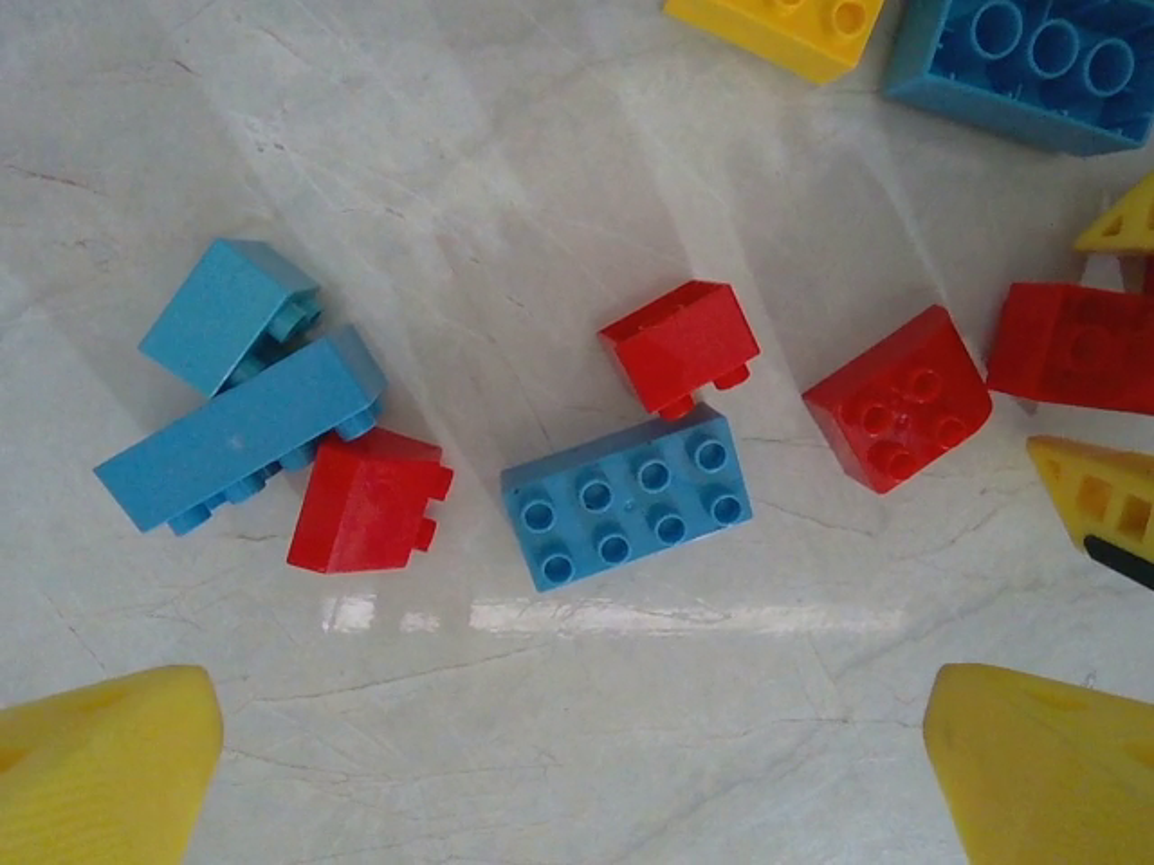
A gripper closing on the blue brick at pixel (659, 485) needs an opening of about 1.3 in.
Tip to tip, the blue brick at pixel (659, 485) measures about 2.5 in.
